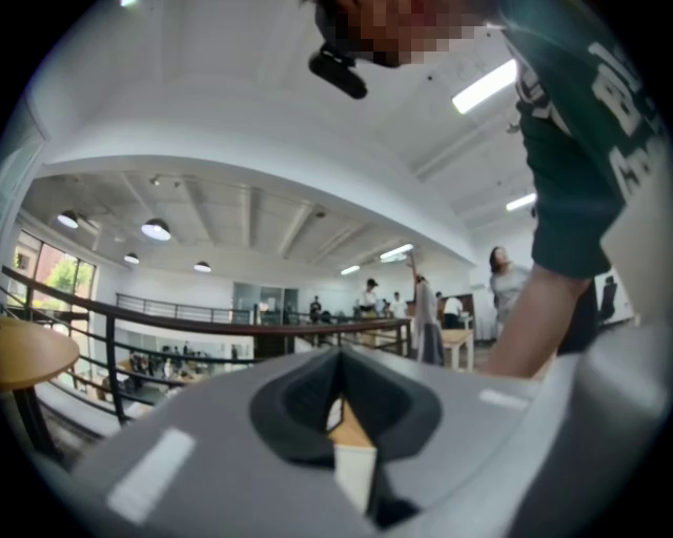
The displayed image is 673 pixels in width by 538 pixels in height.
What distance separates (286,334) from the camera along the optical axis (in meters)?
0.93

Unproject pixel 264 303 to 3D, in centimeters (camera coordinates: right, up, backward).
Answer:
(-306.6, -142.9, -617.2)

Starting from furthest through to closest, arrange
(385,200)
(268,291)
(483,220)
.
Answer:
(268,291) → (483,220) → (385,200)

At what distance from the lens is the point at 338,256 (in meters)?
6.70

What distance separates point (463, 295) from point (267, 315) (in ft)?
23.49

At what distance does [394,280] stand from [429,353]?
199.88 inches

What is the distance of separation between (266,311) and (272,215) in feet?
13.08

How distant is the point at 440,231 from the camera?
2461 mm

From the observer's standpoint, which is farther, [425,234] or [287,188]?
[425,234]

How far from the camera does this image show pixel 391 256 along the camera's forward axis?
16.751 ft

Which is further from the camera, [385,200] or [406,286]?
[406,286]

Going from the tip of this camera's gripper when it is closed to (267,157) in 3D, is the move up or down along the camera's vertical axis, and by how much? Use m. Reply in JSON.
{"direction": "up", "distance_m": 1.020}

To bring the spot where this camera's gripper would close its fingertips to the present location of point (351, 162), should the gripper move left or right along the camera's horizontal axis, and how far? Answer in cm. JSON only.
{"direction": "right", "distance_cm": 15.4}

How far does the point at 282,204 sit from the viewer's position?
376.8 cm

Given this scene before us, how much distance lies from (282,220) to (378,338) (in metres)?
4.04

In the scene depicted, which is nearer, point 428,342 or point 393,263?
point 428,342

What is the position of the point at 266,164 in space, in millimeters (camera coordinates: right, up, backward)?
(-594, 870, -1110)

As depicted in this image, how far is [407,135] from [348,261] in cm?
519.6

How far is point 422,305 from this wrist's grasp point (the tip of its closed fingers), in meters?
1.39

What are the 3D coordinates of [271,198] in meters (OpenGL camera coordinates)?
(-1.625, 1.743, -3.530)

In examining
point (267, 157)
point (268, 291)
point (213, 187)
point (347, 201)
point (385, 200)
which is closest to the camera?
point (267, 157)

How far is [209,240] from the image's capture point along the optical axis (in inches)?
183.58

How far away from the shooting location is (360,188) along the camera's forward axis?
161.0 centimetres

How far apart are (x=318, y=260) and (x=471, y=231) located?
5438 mm

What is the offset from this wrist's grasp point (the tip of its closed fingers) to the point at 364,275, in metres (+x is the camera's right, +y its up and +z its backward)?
(1.213, -0.269, -7.193)

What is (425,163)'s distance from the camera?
2453 millimetres

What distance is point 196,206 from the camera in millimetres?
3025
